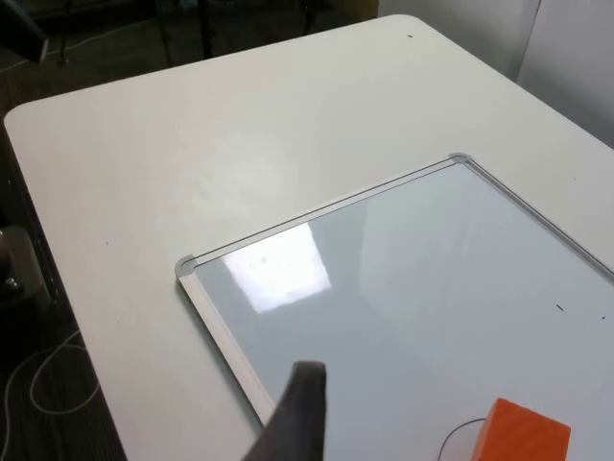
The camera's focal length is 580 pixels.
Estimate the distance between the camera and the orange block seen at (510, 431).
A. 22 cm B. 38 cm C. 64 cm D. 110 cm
B. 38 cm
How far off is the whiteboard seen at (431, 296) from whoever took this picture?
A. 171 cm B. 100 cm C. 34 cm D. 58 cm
D. 58 cm
